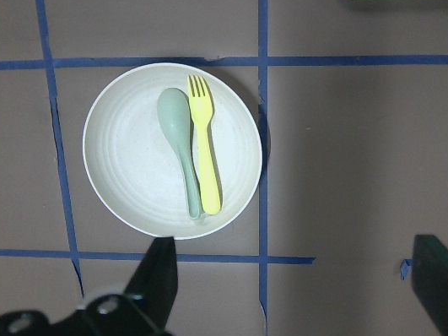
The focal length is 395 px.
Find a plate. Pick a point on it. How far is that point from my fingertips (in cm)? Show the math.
Where the fingertips would meet: pixel (293, 246), depth ≈ 15.9 cm
Plate: pixel (133, 169), depth ≈ 45.9 cm
Ahead = object depth - fingertip depth = 45.9 - 15.9 = 30.0 cm
Right of the fingertips ≈ -16.5 cm
Down from the fingertips ≈ -1.7 cm
Distance = sqrt(ahead^2 + right^2 + down^2) = sqrt(30.0^2 + (-16.5)^2 + (-1.7)^2) = 34.3 cm
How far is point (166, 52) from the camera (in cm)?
42.6
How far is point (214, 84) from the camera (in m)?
0.42
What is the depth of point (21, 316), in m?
0.09
